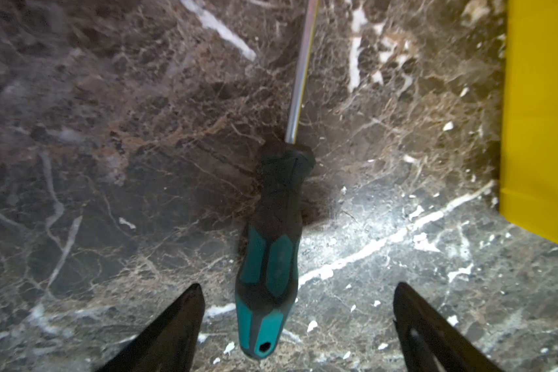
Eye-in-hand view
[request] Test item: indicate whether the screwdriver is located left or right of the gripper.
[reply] left
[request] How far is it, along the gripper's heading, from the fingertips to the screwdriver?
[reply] about 6 millimeters
